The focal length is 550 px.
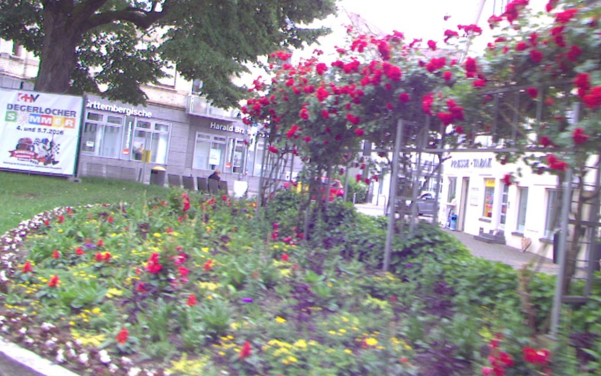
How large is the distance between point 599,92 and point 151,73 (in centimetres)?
1803

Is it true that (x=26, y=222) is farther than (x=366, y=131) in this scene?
Yes

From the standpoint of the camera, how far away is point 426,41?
17.3ft

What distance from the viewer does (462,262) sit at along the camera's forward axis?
5174 mm

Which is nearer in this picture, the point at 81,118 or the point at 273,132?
the point at 273,132

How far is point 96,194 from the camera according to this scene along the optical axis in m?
11.8

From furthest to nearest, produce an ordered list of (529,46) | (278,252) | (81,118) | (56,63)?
(56,63)
(81,118)
(278,252)
(529,46)

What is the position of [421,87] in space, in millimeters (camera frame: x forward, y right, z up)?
(5454, 1232, 979)

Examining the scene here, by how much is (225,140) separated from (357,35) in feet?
87.1

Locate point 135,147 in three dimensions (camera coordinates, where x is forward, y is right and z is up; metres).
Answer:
(29.80, -8.35, 2.04)

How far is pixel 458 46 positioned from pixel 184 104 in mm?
26324

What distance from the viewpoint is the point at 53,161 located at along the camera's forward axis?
13315 millimetres

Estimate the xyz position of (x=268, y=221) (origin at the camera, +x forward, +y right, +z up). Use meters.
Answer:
(8.49, -0.45, -0.48)

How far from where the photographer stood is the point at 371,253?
6.42 metres

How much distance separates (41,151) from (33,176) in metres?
0.66

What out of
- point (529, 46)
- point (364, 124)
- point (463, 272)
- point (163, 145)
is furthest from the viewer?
point (163, 145)

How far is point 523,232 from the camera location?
18.8 meters

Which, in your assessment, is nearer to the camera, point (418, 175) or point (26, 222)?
point (418, 175)

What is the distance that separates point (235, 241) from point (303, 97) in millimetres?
2123

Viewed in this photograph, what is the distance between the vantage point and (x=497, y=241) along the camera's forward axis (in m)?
19.6

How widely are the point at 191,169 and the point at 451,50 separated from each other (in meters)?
26.5

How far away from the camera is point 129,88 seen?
1835 centimetres

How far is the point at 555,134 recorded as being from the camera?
3.91 meters
